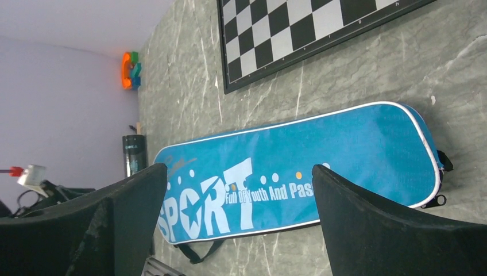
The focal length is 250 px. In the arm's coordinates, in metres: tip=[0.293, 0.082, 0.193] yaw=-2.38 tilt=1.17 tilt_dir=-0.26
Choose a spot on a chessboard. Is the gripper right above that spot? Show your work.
Chessboard: pixel (274, 31)
Spot straight below the gripper: (361, 158)
Gap right in the picture: about -0.123 m
Gap up in the picture: about 0.172 m
Picture right, in the arm's axes = (cos(yaw), sin(yaw)) = (cos(-2.38), sin(-2.38)) = (-0.724, -0.690)
Picture up, in the arm's axes = (-sin(yaw), cos(yaw)) = (0.690, -0.724)
Move = gap right * picture right + gap up * picture up = -0.123 * (-0.724, -0.690) + 0.172 * (0.690, -0.724) = (0.208, -0.040) m
New position = tip + move = (0.293, 0.082) + (0.208, -0.040) = (0.501, 0.042) m
Distance to move = sqrt(0.208^2 + (-0.040)^2) = 0.212 m
Lined up (within 0.02 m)? 0.212 >= 0.02, so no
